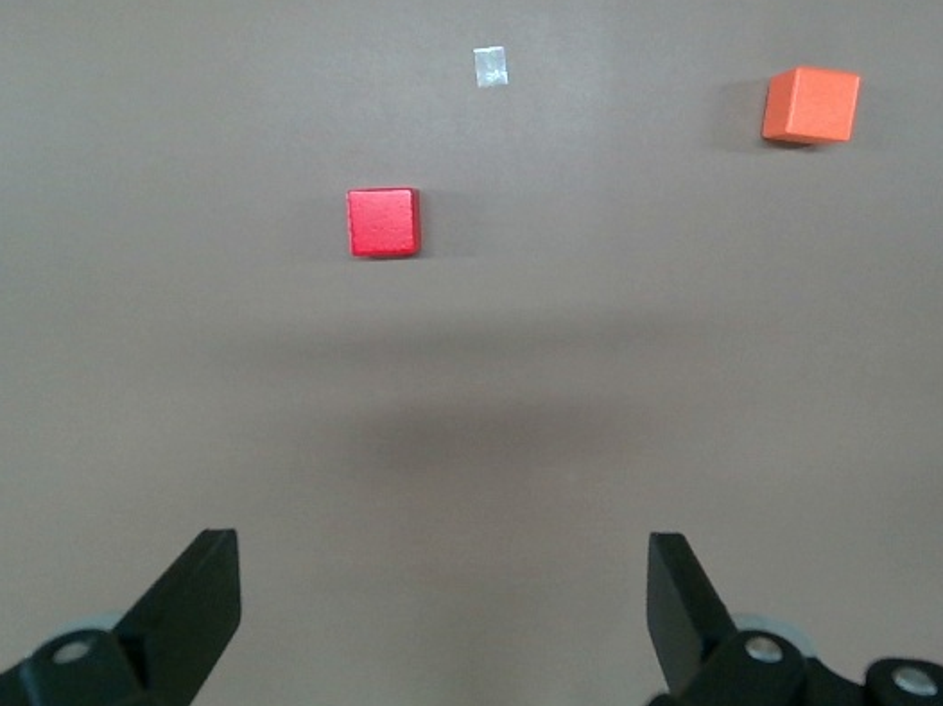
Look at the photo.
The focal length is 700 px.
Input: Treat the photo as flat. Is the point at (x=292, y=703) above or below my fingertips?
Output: below
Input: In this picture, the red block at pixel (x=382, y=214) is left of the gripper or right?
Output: left
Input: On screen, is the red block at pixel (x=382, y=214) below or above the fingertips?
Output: above
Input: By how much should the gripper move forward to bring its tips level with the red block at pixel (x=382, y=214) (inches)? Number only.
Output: 14.2
